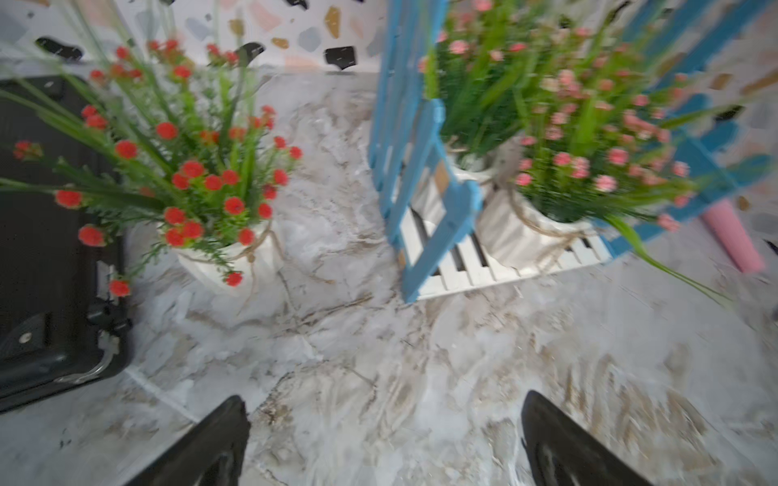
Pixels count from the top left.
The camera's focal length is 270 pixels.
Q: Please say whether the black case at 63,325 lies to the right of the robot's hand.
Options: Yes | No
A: No
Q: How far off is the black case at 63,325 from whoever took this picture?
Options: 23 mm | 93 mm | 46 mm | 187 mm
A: 187 mm
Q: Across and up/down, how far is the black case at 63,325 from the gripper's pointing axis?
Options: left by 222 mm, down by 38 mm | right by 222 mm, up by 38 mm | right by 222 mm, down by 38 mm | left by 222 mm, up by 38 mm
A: left by 222 mm, down by 38 mm
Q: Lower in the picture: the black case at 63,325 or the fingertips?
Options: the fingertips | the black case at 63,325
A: the fingertips
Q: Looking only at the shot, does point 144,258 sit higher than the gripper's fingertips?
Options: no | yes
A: yes
